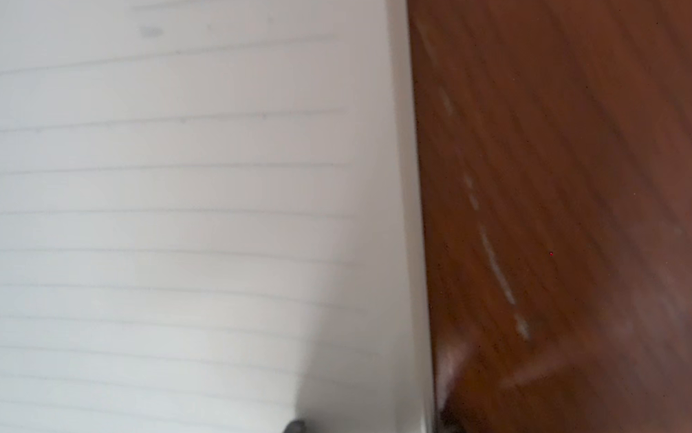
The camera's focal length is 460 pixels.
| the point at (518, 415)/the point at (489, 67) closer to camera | point at (489, 67) |
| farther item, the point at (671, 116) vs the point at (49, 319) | point at (49, 319) |
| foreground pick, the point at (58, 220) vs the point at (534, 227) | point at (534, 227) |
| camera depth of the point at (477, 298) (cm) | 8.5 |
